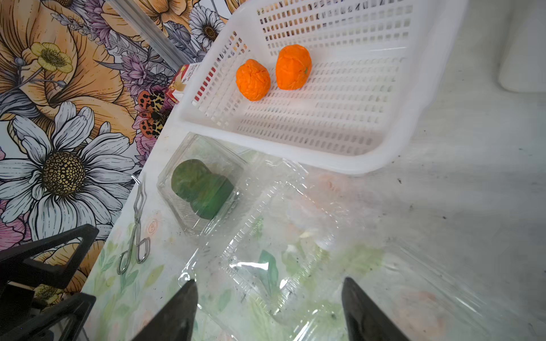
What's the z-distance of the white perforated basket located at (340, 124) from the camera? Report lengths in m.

0.283

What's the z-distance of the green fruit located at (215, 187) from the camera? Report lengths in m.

0.294

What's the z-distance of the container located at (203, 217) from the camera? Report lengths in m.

0.303

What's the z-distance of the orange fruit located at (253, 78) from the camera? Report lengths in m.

0.356

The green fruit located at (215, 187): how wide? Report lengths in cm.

5.3

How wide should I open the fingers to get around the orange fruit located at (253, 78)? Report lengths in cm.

6.3

